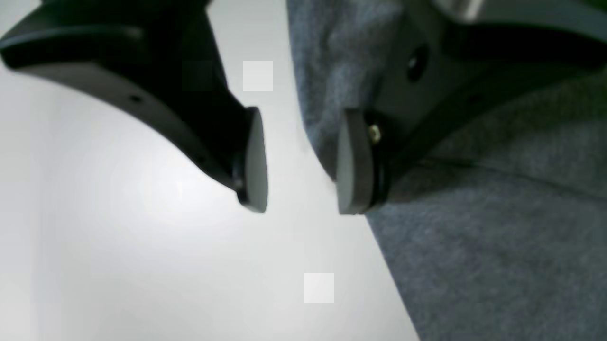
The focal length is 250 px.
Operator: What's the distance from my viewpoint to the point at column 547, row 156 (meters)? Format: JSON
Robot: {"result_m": 0.140}
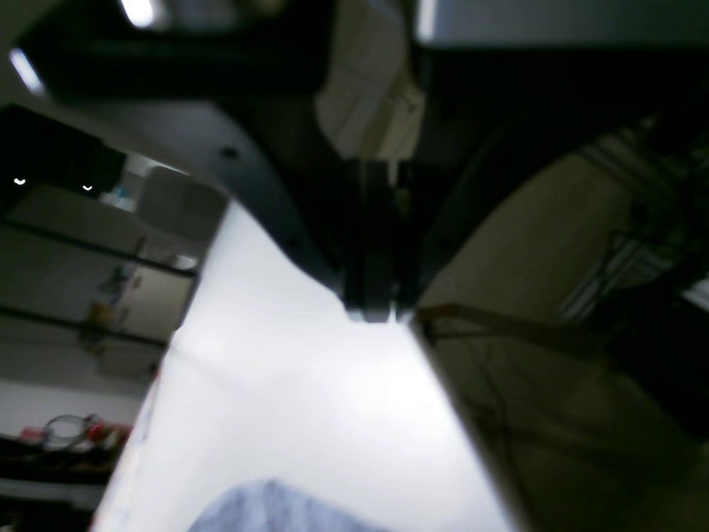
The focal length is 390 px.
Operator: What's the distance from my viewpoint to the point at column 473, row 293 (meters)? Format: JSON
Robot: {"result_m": 1.113}
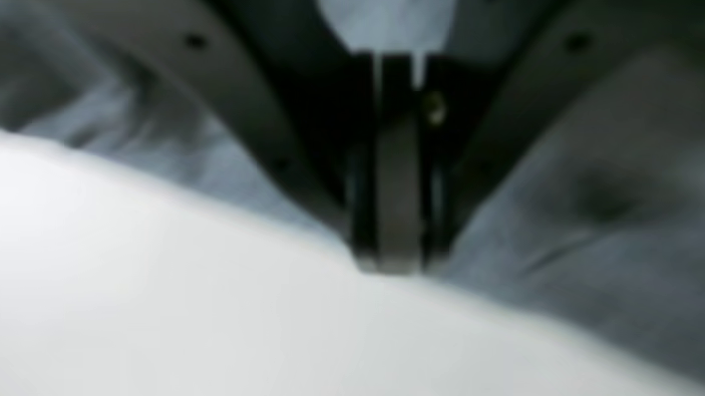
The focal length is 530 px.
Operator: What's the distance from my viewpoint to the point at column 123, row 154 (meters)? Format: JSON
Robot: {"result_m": 0.193}
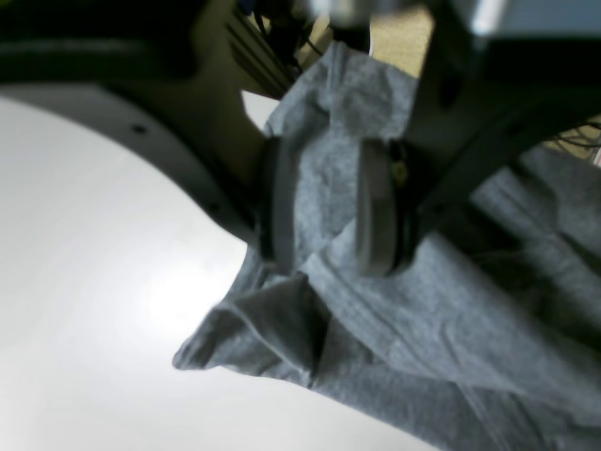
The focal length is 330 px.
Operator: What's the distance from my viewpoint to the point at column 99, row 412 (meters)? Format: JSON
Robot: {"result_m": 0.294}
